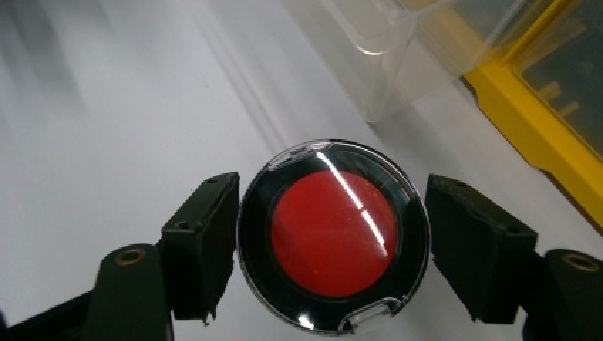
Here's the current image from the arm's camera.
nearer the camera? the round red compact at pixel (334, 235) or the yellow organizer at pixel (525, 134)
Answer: round red compact
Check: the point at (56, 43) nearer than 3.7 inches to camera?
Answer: no
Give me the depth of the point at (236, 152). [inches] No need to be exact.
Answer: 8
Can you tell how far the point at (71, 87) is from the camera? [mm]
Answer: 214
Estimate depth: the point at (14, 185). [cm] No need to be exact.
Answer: 19
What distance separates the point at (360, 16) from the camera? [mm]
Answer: 226
